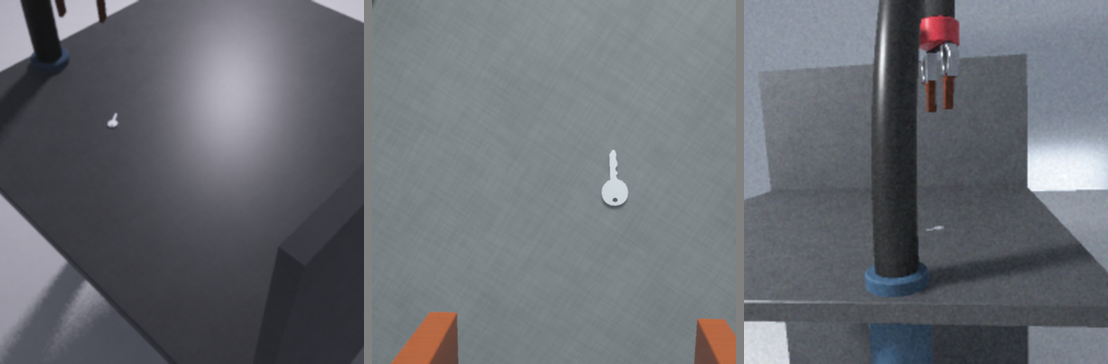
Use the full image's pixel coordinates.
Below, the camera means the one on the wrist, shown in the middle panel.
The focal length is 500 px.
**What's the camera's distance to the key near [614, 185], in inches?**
The camera is 14.9 in from the key near [614, 185].

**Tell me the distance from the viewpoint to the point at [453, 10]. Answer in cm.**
It's roughly 37.2 cm from the lens.

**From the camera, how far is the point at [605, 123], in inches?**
Around 14.8 in.

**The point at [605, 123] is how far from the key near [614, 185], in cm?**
Just about 4.7 cm.

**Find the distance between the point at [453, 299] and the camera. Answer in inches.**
Roughly 16.0 in.

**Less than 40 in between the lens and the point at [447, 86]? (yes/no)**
yes

